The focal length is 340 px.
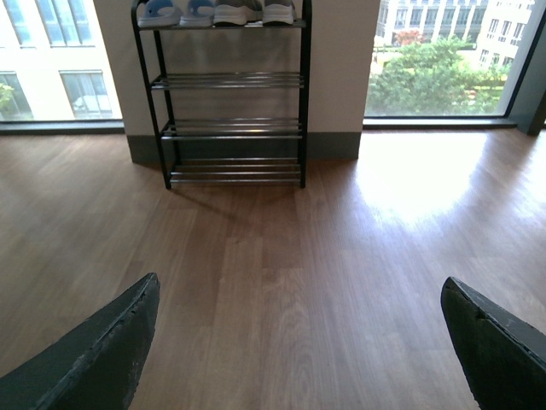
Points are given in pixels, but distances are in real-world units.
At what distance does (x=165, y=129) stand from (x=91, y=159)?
1.315 ft

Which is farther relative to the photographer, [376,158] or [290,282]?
[376,158]

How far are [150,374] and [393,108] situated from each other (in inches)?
57.24

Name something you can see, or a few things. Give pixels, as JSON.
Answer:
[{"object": "dark skirting", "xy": [332, 145]}]

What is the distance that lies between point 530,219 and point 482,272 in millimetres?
336

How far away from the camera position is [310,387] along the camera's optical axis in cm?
60.5

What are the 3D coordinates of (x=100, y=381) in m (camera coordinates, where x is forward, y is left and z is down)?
(0.071, 0.036, 0.036)

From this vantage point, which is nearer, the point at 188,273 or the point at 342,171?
the point at 188,273

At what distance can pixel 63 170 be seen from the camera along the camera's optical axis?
1.316m

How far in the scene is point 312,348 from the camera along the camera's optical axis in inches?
26.29

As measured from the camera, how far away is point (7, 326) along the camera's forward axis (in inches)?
28.09

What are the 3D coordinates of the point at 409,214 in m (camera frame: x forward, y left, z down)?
(1.047, -0.422, 0.018)

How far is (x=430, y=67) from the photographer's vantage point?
147.9 cm

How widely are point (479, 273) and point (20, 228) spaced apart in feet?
4.159

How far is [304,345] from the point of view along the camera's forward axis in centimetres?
67.5

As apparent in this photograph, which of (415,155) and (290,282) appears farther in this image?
(415,155)

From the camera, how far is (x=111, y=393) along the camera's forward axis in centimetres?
7.5

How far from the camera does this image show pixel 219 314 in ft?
2.424
